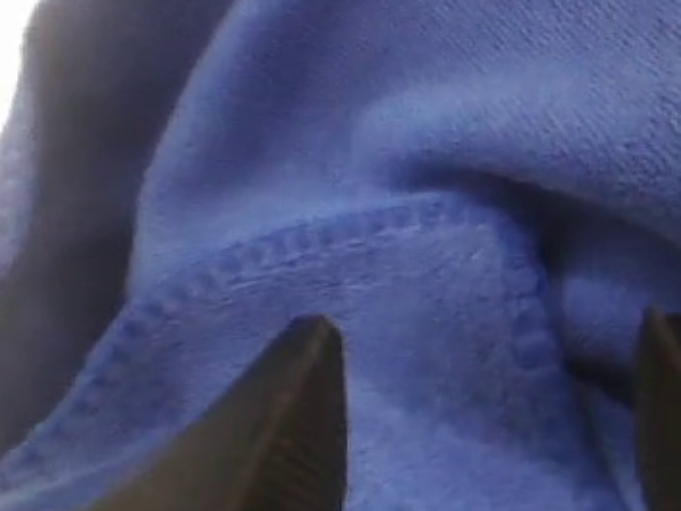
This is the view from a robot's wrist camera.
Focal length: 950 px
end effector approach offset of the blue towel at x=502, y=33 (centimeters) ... 4.2
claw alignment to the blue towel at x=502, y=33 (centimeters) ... right by 0.3; up by 3.4
